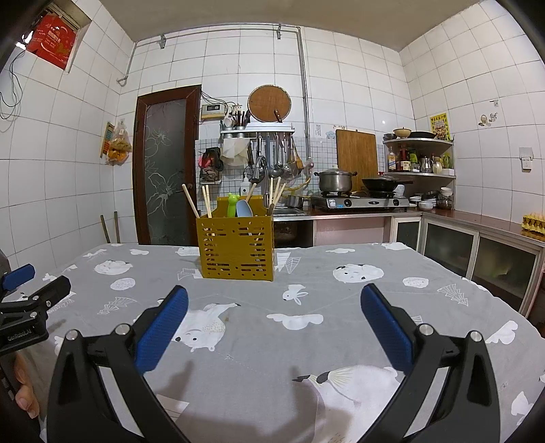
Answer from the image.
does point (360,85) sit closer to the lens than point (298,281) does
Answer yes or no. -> no
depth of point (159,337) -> approx. 0.2ft
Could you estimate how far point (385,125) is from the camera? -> approx. 5.7ft
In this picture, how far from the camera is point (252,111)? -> approx. 5.2ft
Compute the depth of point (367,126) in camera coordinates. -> approx. 5.7ft
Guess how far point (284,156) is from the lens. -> approx. 5.4ft
